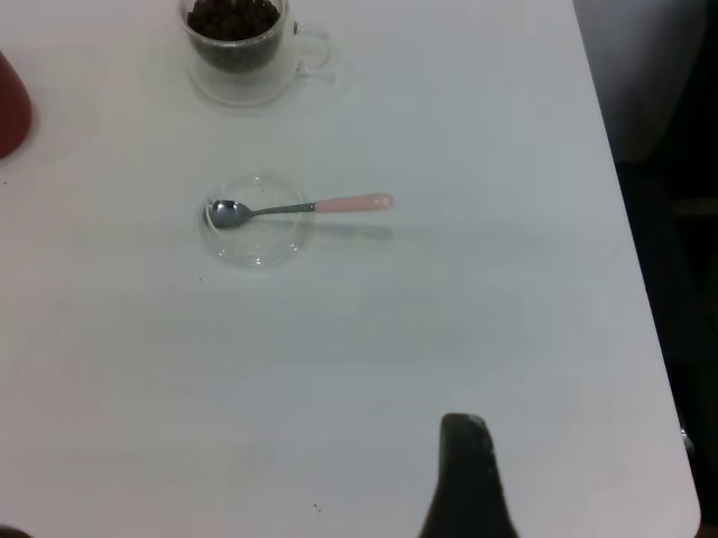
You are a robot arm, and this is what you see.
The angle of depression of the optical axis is 61 deg.
